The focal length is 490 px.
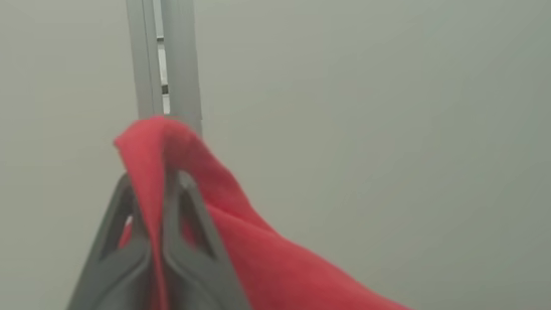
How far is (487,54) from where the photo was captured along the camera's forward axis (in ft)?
2.174

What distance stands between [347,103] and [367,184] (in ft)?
0.371

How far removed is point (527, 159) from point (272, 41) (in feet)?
1.227

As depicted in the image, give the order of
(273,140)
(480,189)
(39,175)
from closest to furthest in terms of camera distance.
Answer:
(39,175) → (273,140) → (480,189)

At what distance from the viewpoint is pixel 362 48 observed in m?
0.606

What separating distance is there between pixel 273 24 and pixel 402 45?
0.153 m

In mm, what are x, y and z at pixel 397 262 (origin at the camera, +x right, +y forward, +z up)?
(160, 709, -143)

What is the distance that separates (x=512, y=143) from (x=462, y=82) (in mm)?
116

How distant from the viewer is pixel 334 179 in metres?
0.656

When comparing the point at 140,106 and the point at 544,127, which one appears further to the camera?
the point at 544,127

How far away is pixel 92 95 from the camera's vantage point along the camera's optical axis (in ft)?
1.723

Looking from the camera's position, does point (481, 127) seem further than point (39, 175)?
Yes

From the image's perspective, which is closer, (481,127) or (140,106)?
(140,106)

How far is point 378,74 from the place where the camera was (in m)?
0.620

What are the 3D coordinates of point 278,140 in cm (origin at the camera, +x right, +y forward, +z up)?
(0.2, 63.0, 1.9)

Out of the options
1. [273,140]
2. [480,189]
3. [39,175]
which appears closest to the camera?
[39,175]

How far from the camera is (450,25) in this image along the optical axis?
2.083 feet

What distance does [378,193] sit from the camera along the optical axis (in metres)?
0.670

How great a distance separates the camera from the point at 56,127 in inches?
20.09

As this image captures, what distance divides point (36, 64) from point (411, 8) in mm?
432

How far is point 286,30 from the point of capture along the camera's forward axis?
59.2 centimetres

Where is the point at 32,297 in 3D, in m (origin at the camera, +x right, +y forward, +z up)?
(-0.274, 0.521, -0.164)

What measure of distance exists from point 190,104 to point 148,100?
56 millimetres
